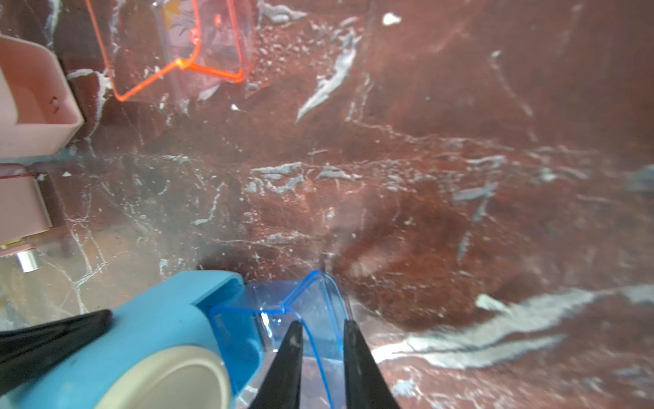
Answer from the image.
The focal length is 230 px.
- Between the spot at pixel <448, 389> and the spot at pixel <469, 214>, what's the distance? (in inches) Digits only.
= 2.9
- Which is nearer in depth, the spot at pixel <376, 119> or the spot at pixel <314, 341>?
= spot at pixel <376, 119>
- The spot at pixel <469, 214> — depth? (in inches) Digits only.
= 3.2
- distance camera the spot at pixel <370, 163>
(in inches) Digits only.
= 3.6
- Depth reading at the spot at pixel <448, 389>? (in inches) Digits only.
= 3.9
- Let me know whether the spot at pixel <368, 47> is farther from the camera than 2 inches.
= yep
- Compute the depth of the spot at pixel <558, 370> in camera coordinates. (in inches) Digits only.
= 3.2
